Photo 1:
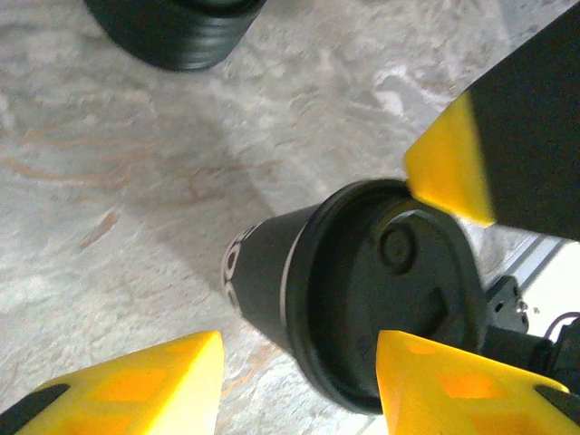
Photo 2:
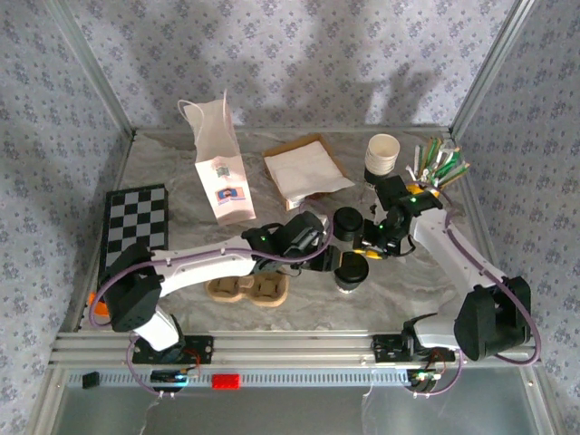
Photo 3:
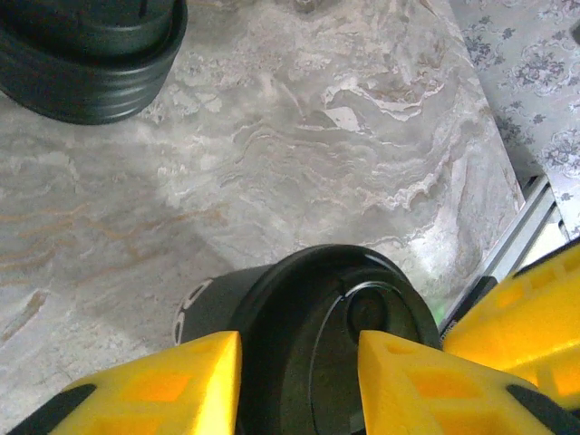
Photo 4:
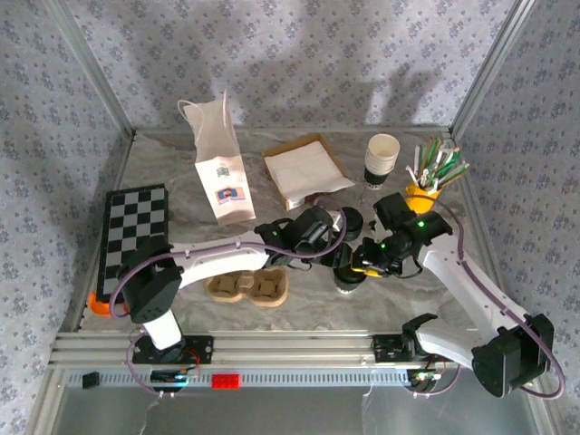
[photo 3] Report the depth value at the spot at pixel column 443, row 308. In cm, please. 33 cm
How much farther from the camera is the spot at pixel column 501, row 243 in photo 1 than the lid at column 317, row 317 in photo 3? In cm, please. 28 cm
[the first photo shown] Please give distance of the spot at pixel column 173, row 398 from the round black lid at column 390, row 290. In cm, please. 8 cm
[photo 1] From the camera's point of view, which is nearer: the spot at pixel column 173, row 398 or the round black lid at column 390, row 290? The spot at pixel column 173, row 398
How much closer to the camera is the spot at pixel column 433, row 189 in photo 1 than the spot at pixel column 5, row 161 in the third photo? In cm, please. 5 cm
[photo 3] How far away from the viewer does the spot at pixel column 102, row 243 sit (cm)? 18 cm
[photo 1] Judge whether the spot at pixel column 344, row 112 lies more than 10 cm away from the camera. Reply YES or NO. YES
